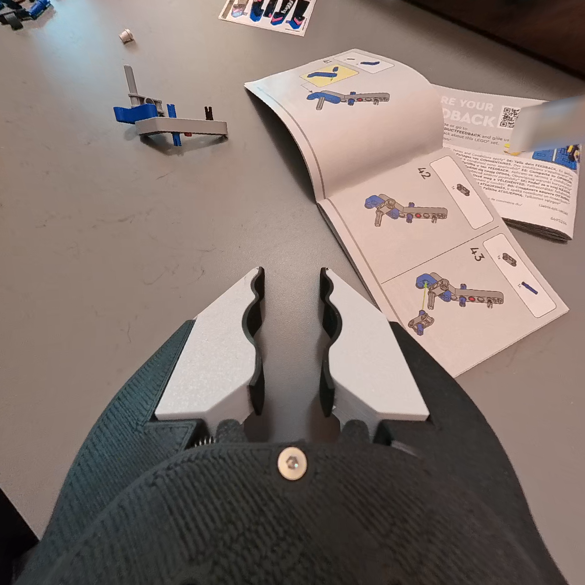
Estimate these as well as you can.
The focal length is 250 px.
**How much is the distance from the open instruction booklet at pixel (411, 221) to the sticker sheet at pixel (269, 12)?**
9.3 inches

**Measure how much further back the sticker sheet at pixel (269, 12) is relative to the open instruction booklet at pixel (411, 221).**
2.4 inches

**Guess how far point (230, 179) is from the lens.**
6.9 inches

**Guess how far point (278, 86) is from the lens.**
7.3 inches

**Point (129, 122) to point (355, 127), how far?**
6.3 inches

